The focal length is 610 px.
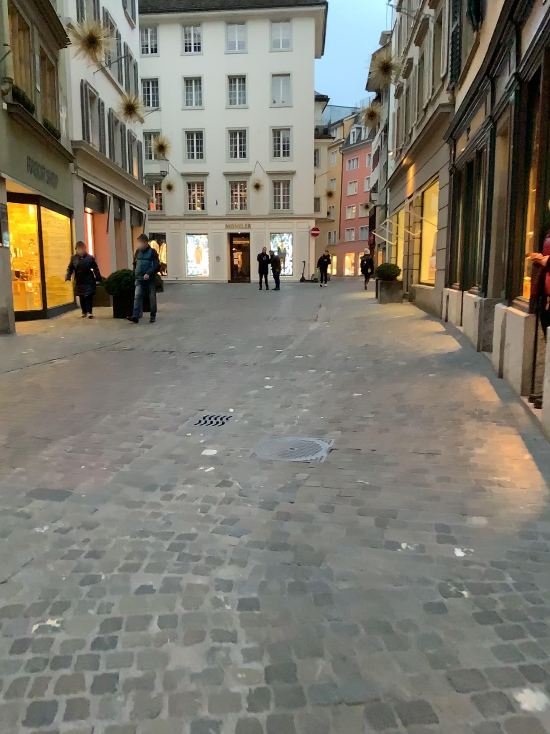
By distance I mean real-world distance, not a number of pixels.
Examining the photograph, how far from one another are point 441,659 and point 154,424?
3027 millimetres

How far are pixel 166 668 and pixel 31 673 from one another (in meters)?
0.42

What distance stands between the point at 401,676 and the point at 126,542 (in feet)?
4.52

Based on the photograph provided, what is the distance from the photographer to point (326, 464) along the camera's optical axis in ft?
11.9

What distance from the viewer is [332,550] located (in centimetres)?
259

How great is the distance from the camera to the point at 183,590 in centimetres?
230

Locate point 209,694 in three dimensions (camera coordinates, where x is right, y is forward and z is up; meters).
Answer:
(-0.19, 1.76, -0.97)

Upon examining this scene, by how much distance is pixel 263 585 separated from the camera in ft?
7.64

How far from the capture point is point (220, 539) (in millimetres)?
2717

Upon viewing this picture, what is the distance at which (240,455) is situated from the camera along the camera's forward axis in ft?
12.6

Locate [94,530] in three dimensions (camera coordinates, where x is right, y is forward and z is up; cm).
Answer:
(-83, 283, -80)

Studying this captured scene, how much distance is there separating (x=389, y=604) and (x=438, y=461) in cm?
159

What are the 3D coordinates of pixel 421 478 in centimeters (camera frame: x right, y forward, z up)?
(82, 337, -66)

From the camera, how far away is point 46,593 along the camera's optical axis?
2.32 m

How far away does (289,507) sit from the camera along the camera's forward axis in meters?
3.04

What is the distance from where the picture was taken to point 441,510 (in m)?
2.95

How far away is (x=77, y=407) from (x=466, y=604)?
366 centimetres

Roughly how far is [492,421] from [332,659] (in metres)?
2.94
